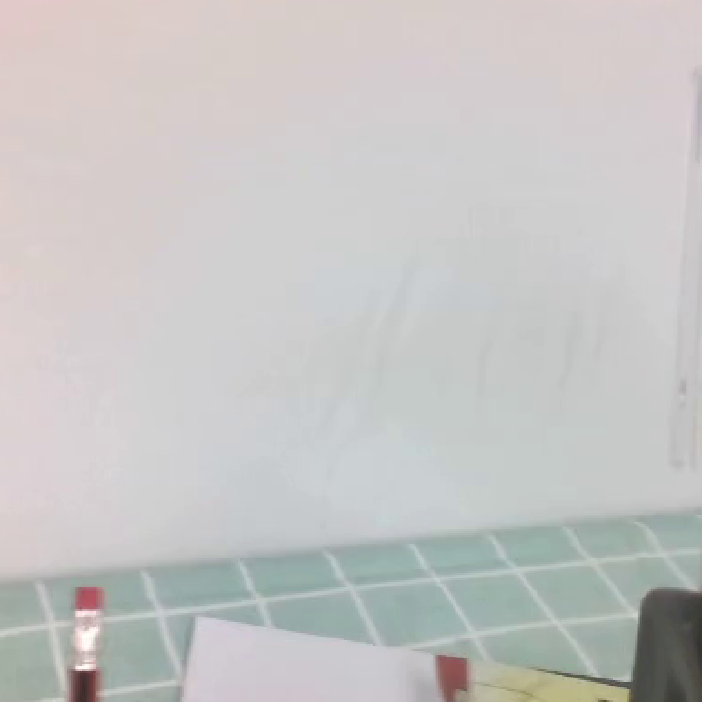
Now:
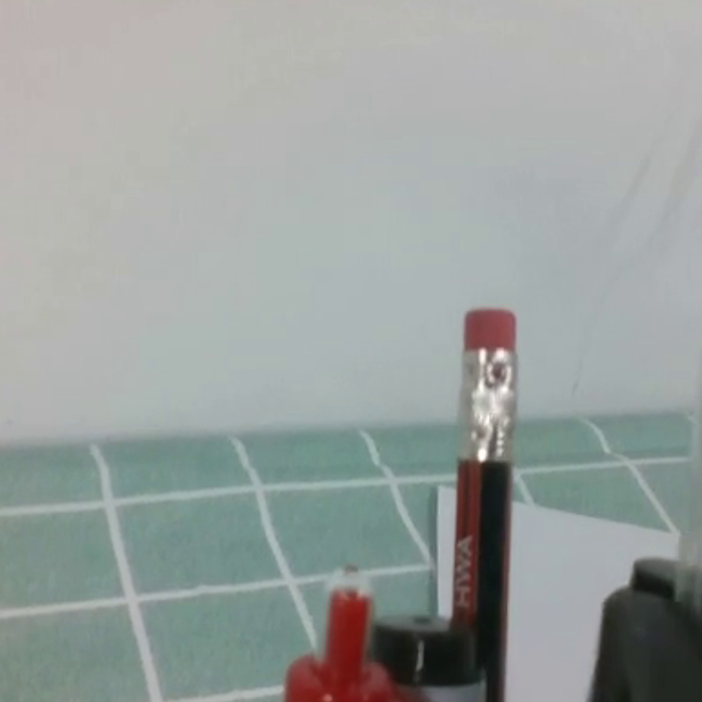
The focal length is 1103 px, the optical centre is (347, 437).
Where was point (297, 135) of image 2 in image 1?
[70, 372]
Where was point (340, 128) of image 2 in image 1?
[103, 365]
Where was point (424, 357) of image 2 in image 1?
[189, 515]
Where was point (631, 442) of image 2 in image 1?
[362, 568]
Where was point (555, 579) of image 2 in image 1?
[273, 686]
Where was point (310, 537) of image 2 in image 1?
hidden
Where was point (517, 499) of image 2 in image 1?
[258, 622]
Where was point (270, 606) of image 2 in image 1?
out of view
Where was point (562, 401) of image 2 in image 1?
[306, 540]
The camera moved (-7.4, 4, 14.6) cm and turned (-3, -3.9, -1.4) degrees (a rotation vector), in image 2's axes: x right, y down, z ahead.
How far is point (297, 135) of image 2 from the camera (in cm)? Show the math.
In image 1: (70, 372)
Lens distortion: small
With the camera's turn undone = (70, 372) rotated by (3, 3.9, 1.4) degrees = (150, 309)
Disparity in y = 309 − 135 = 174 px
Pixels from centre = 309 − 437 = -128 px
Depth = (focal length × move down − pixels from centre × move ahead) ÷ disparity = (1103 × 4 − (-128) × 14.6) ÷ 174 = (4412 − (-1868.8)) ÷ 174 = 6280.8 ÷ 174 = 36.1 cm
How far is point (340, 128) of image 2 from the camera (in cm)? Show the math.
In image 1: (103, 365)
Lens distortion: small
With the camera's turn undone = (103, 365) rotated by (3, 3.9, 1.4) degrees = (182, 303)
Disparity in y = 303 − 128 = 175 px
Pixels from centre = 303 − 437 = -134 px
Depth = (focal length × move down − pixels from centre × move ahead) ÷ disparity = (1103 × 4 − (-134) × 14.6) ÷ 175 = (4412 − (-1956.4)) ÷ 175 = 6368.4 ÷ 175 = 36.4 cm
